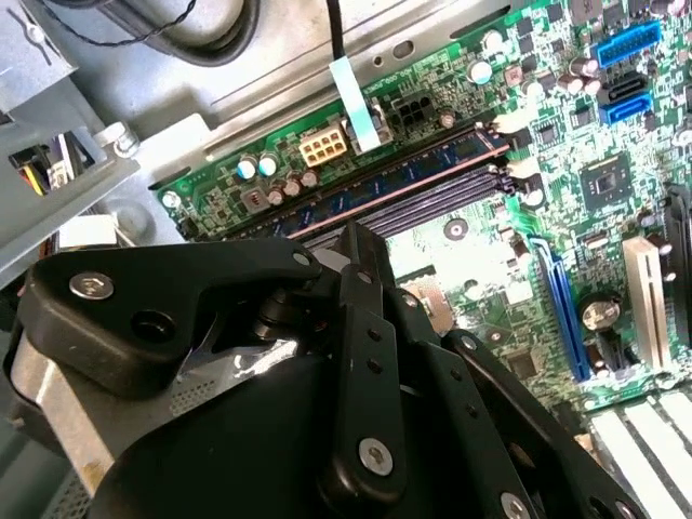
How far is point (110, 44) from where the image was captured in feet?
0.579

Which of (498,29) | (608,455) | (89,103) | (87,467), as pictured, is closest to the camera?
(87,467)

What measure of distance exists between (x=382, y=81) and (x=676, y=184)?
0.461 ft

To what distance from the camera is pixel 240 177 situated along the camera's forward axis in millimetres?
198

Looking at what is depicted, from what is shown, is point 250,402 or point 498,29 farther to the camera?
point 498,29

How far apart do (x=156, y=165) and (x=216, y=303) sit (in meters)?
0.141

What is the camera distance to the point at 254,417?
6.8cm

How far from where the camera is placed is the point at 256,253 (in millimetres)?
103

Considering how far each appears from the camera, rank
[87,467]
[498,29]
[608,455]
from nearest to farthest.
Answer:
1. [87,467]
2. [498,29]
3. [608,455]

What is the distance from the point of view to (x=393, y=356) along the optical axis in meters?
0.088

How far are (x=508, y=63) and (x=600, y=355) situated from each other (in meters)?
0.173

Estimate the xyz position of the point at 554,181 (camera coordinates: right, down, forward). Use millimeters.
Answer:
(98, -36, 199)

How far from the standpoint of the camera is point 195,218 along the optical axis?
0.210m

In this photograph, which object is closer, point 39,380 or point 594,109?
point 39,380

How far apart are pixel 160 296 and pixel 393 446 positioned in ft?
0.152

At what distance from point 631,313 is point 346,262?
0.193 m

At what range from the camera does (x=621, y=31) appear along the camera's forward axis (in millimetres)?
167

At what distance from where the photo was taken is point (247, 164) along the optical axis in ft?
0.613

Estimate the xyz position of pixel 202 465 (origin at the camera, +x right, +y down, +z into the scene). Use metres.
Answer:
(-0.019, 0.028, 0.057)

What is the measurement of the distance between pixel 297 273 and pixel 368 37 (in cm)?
12.6

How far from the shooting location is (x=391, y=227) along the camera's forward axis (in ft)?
0.669

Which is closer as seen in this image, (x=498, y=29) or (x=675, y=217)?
(x=498, y=29)

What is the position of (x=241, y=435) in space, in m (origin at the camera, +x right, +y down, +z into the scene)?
(-0.016, 0.026, 0.064)
